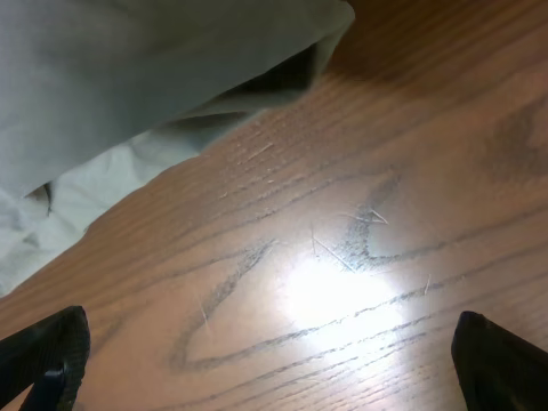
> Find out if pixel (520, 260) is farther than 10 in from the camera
no
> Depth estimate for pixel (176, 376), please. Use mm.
252 mm
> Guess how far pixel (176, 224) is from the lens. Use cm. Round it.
22 cm
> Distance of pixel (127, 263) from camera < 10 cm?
no
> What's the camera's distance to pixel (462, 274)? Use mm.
212 mm
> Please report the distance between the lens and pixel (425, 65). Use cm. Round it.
19 cm
